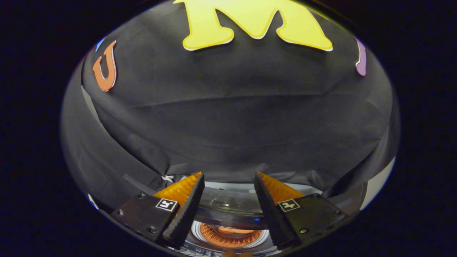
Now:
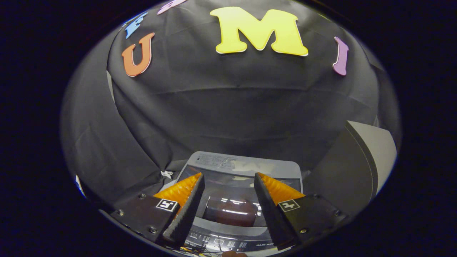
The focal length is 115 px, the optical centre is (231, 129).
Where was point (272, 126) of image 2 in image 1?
[276, 136]
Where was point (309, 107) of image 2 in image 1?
[322, 115]
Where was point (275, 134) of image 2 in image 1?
[279, 142]
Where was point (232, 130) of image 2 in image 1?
[228, 141]
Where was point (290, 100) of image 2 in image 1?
[301, 108]
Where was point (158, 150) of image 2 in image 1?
[155, 158]
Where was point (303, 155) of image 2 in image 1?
[308, 158]
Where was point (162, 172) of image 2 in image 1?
[163, 177]
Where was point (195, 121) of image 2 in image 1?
[183, 134]
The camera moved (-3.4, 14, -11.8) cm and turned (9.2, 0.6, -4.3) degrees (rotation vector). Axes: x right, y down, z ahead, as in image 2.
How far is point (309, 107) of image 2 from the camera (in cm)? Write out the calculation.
Match in image 1: (322, 115)
Lens distortion: too large to triangulate
Depth ≈ 46.1 cm
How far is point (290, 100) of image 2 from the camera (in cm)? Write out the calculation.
Match in image 1: (301, 108)
Lens distortion: too large to triangulate
Depth ≈ 45.7 cm
